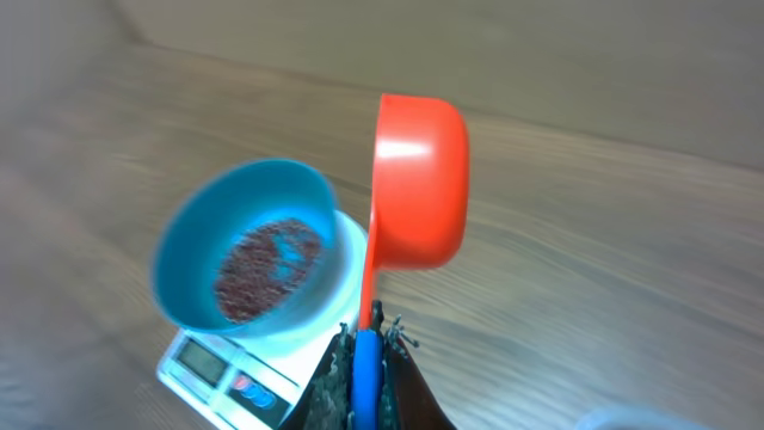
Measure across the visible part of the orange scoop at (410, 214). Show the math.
Physical size ≈ 3.0 cm
Edge pixels: (371, 211), (465, 220)
Size in the image = √((465 − 371)² + (220 − 211)²) = 94 px
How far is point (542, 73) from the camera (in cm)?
40.4
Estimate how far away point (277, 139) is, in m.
0.558
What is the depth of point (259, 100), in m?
0.629
